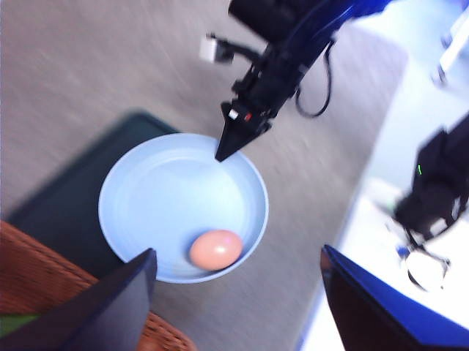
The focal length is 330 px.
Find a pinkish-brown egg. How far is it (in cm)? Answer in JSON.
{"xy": [215, 249], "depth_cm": 37.8}
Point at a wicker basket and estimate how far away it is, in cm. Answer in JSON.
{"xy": [29, 270], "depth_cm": 36.5}
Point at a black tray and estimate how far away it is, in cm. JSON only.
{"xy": [66, 190], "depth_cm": 46.1}
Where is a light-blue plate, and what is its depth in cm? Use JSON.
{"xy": [168, 198], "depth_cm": 45.0}
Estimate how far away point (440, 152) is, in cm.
39.9
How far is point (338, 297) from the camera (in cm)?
10.7
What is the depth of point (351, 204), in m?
0.53
